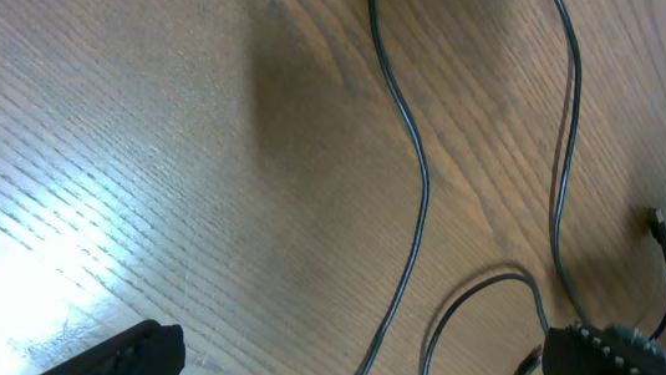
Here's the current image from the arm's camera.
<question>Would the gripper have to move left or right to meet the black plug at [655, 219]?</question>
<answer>right</answer>
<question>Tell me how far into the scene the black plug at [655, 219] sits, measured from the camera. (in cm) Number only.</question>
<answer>36.0</answer>
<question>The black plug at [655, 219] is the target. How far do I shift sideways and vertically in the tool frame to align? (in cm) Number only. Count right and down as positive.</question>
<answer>(26.0, 10.0)</answer>
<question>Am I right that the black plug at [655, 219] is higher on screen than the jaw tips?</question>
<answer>yes</answer>
